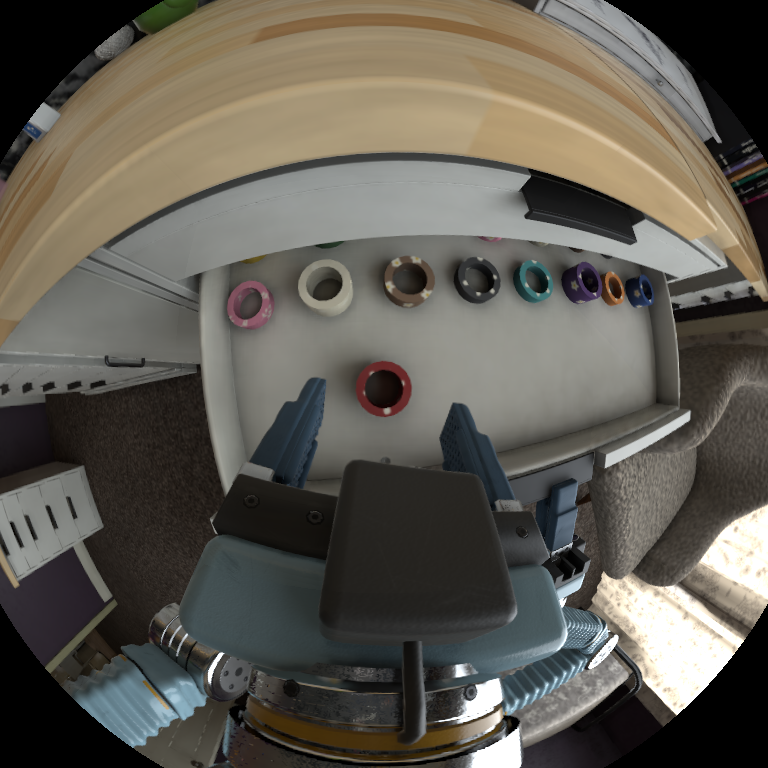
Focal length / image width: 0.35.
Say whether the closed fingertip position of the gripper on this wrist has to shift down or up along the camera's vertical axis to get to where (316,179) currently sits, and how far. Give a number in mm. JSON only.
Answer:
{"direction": "up", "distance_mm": 116}

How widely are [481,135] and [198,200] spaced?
13.3 cm

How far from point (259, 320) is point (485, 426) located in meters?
0.242

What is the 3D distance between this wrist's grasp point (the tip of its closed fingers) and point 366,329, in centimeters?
11.0

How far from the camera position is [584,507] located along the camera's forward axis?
85.7 centimetres

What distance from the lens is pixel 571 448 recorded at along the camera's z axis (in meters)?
0.219

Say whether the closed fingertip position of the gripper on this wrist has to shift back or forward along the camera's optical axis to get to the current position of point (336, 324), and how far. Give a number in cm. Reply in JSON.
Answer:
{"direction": "forward", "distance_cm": 8.4}

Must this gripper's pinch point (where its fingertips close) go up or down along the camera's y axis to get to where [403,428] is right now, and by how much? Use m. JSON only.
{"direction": "down", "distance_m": 0.026}

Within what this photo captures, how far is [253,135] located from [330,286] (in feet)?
0.611

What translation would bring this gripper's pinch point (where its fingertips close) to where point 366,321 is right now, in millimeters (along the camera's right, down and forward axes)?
(-18, -74, 86)

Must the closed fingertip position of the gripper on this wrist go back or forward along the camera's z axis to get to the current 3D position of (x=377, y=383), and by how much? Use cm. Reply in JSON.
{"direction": "forward", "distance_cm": 8.8}

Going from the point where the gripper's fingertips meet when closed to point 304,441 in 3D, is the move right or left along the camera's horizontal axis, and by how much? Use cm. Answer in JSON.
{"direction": "left", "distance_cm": 3.3}

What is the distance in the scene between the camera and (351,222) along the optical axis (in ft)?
0.485

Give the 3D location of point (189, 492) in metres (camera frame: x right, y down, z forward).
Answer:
(-0.728, 0.406, 0.755)

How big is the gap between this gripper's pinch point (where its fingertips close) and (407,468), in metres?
0.103

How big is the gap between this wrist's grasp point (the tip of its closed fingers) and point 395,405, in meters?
0.060

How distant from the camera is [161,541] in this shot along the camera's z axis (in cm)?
74.8

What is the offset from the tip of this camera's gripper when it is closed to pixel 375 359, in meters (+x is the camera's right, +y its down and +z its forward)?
(-0.009, -0.038, 0.088)

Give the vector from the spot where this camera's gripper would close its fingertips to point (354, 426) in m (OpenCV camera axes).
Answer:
(-0.029, 0.024, 0.088)

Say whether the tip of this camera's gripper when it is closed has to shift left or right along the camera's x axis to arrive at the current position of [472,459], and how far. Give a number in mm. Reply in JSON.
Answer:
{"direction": "right", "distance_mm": 37}
